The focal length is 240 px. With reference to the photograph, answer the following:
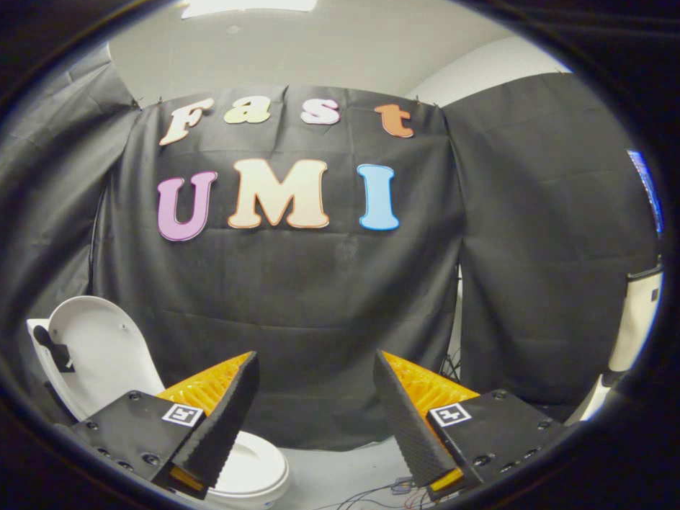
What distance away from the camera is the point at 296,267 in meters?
0.743

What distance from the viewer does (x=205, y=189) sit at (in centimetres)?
74.1

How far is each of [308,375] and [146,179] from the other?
1.131 metres

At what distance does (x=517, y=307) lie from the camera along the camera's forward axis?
2.083 ft

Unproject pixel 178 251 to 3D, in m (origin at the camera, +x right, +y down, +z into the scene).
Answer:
(-0.585, -0.020, 0.716)

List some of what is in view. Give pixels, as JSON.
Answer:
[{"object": "toilet lid", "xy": [95, 348]}]

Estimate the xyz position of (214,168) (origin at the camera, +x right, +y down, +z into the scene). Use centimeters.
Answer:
(-47.0, -38.8, 75.3)

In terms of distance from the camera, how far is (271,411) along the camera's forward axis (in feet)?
2.185

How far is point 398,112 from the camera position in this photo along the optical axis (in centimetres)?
92.3

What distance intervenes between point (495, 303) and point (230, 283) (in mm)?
946

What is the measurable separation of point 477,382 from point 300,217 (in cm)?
105.9

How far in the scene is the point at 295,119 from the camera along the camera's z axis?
2.717 ft

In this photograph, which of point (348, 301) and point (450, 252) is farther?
point (450, 252)

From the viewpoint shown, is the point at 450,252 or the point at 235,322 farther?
the point at 450,252

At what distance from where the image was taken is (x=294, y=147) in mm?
804

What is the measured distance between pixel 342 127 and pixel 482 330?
1105 mm

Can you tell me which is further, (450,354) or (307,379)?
(450,354)

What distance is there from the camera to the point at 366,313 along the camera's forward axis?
0.763 metres
